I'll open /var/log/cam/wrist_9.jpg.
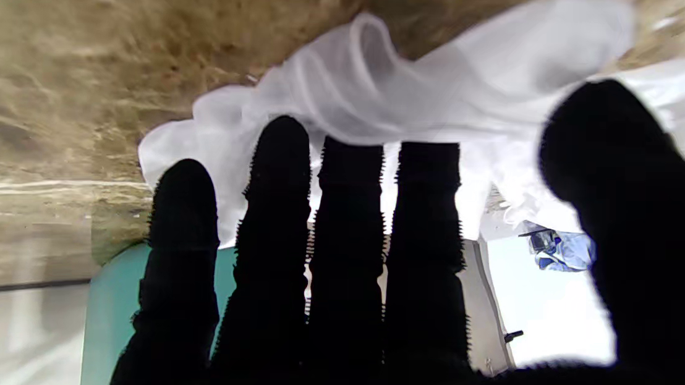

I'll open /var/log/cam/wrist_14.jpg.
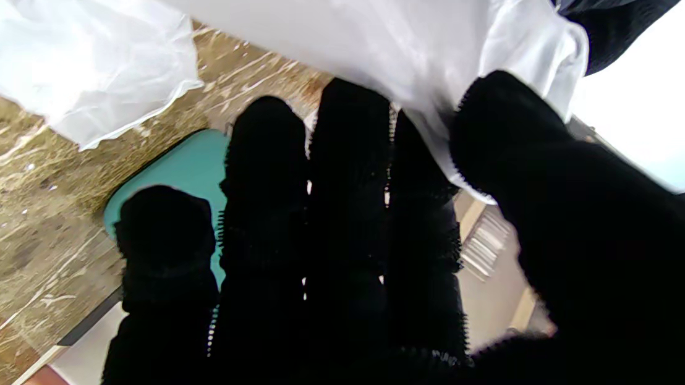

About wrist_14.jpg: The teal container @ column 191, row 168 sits 325mm from the camera.
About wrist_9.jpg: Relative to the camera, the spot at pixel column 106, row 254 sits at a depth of 289mm.
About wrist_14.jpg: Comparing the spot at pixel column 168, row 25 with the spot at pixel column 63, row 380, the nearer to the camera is the spot at pixel column 168, row 25.
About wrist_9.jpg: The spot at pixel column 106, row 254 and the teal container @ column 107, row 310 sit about 51mm from each other.
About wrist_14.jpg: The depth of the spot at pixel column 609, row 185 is 56mm.
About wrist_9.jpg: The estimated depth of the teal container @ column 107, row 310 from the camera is 264mm.
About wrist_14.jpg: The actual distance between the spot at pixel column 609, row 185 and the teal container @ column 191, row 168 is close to 330mm.
